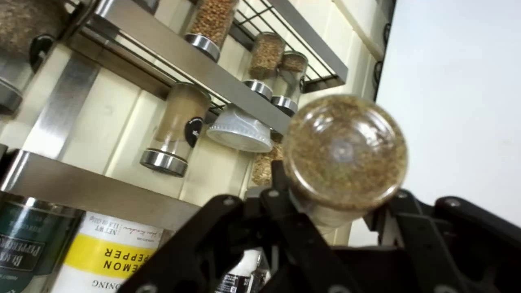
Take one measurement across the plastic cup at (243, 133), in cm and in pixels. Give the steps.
Real span ≈ 6.6 cm
Opposite edges: (216, 119), (271, 149)
Apparent span = sqrt((271 - 216)^2 + (149 - 119)^2) = 63 px
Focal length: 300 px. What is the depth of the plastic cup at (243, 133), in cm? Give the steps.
Depth = focal length * real span / apparent span = 300 * 6.6 / 63 = 31.4 cm
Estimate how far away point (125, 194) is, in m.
0.210
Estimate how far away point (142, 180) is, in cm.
30.1
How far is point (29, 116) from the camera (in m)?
0.242
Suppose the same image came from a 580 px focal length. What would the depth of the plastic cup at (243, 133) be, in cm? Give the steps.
Depth = focal length * real span / apparent span = 580 * 6.6 / 63 = 60.8 cm
